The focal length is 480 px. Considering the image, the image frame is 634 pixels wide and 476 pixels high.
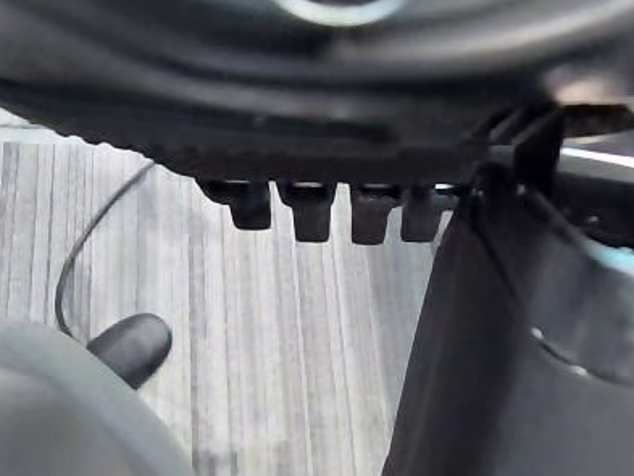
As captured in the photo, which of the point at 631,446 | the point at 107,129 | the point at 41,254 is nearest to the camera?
the point at 631,446

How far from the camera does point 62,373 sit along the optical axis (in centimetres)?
14.0

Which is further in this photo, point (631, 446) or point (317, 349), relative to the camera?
point (317, 349)

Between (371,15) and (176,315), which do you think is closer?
(371,15)

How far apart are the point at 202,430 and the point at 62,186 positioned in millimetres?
328

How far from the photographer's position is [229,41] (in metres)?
0.06

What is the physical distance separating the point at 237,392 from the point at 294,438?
0.295 feet

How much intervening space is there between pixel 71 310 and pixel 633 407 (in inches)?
23.84

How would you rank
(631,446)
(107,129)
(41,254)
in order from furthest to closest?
(41,254) > (107,129) > (631,446)

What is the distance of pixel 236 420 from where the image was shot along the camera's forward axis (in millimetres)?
576

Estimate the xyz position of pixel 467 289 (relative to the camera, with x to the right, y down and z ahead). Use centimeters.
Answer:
(2.0, 0.7, 6.2)

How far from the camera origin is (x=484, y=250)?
0.198 feet

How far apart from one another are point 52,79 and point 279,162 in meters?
0.03

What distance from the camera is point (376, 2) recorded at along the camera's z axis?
5.4cm

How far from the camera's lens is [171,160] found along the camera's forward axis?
0.08m

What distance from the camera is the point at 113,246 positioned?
1.931ft

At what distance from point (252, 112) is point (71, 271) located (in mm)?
581

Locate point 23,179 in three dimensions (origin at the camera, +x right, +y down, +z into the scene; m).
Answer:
(-0.334, -0.064, 0.588)

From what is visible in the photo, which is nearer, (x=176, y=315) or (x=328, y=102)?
(x=328, y=102)

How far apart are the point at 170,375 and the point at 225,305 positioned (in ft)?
0.33

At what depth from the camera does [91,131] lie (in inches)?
2.90

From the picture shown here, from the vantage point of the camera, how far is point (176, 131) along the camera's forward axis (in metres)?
0.07

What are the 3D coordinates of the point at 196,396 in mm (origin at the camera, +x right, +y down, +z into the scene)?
(-142, 189, 573)
